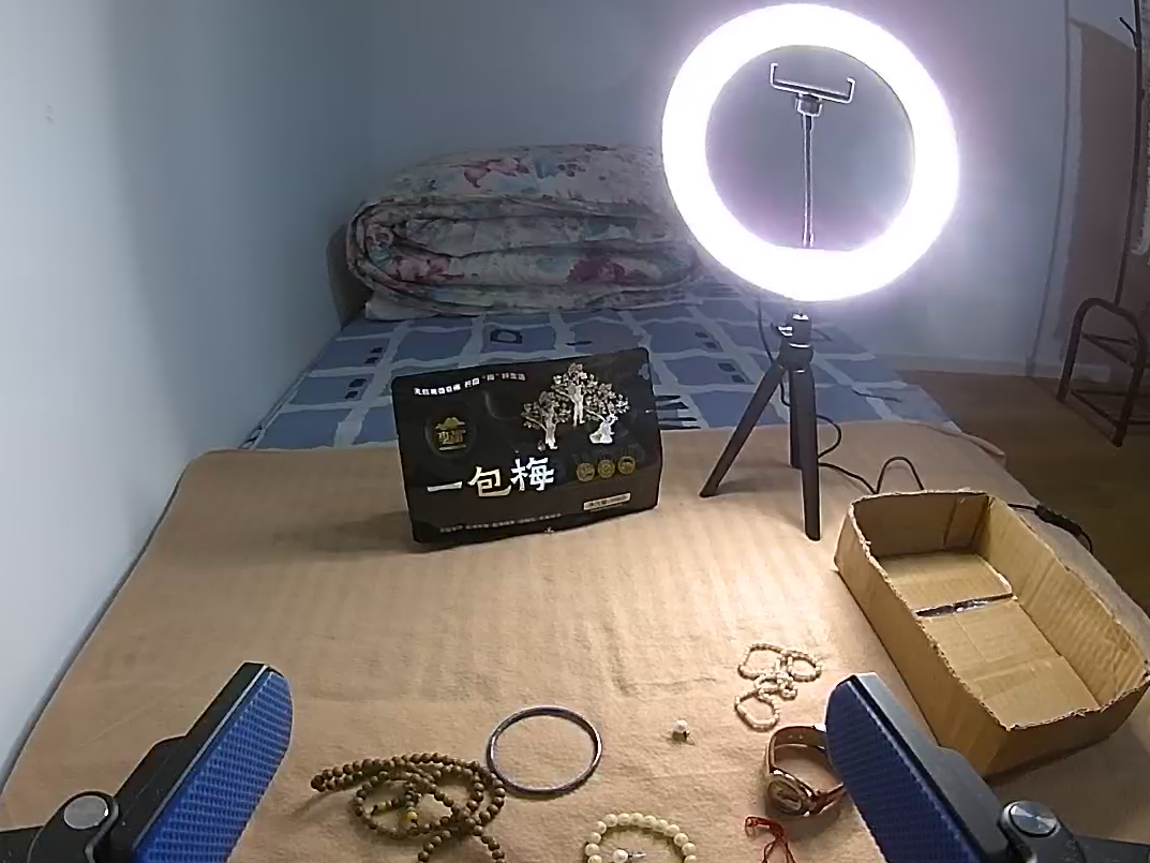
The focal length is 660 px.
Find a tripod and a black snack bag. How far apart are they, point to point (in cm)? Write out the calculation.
Tripod: pixel (791, 360), depth ~ 57.4 cm
Black snack bag: pixel (558, 443), depth ~ 58.8 cm
Difference across the image ~ 22.8 cm
Depth difference = 58.8 - 57.4 = 1.4 cm
Straight-line distance = sqrt(difference across the image**2 + depth difference**2) = sqrt(22.8**2 + 1.4**2) = 22.8 cm
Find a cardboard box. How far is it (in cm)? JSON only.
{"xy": [1017, 665], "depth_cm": 40.4}
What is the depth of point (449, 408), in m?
0.559
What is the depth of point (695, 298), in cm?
139.5
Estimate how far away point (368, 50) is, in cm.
138.4
